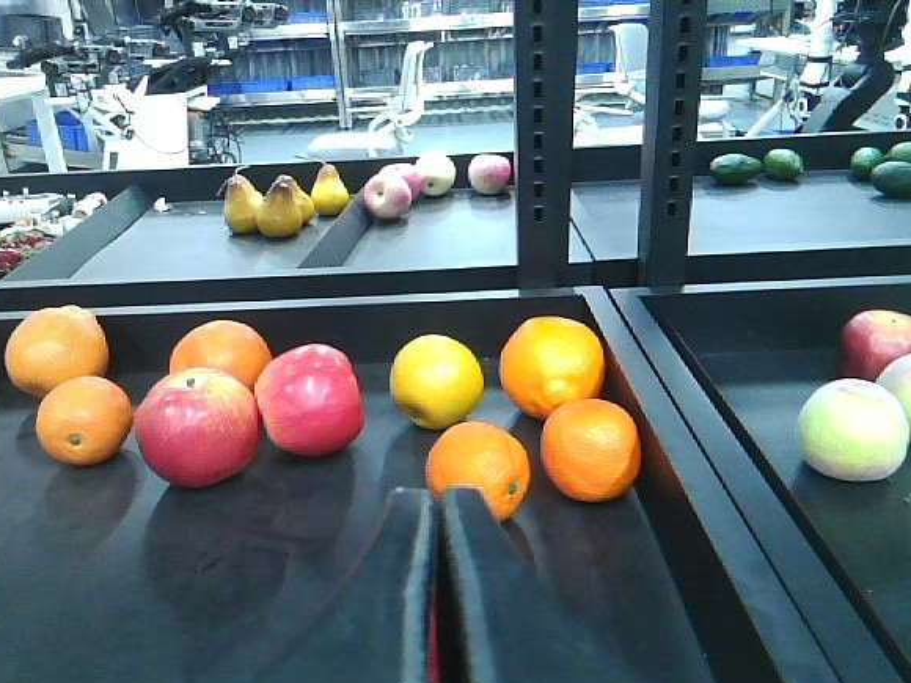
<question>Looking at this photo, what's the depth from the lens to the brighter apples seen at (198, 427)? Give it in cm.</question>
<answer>~58.9 cm</answer>
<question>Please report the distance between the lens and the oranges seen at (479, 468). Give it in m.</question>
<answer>~0.530 m</answer>
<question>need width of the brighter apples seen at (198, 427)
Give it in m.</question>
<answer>~0.091 m</answer>
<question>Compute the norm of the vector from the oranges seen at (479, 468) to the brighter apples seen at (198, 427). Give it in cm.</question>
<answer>~21.7 cm</answer>
